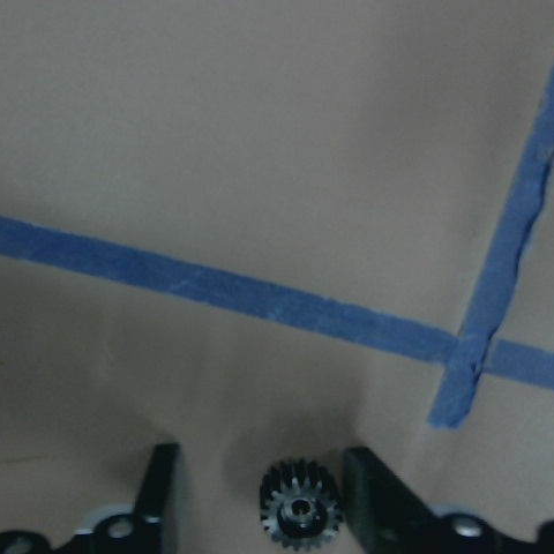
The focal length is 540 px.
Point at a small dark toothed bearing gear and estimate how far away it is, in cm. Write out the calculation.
Pixel: (300, 499)
Edge pixels: (261, 509), (340, 500)
Size in the image = sqrt((340 - 261)^2 + (509 - 500)^2) = 80 px
Physical size ≈ 2.2 cm
Distance from the camera = focal length * physical size / size in the image = 540 * 2.2 / 80 = 14.8 cm
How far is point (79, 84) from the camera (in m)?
0.132
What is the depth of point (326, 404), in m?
0.146
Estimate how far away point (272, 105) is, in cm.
13.1
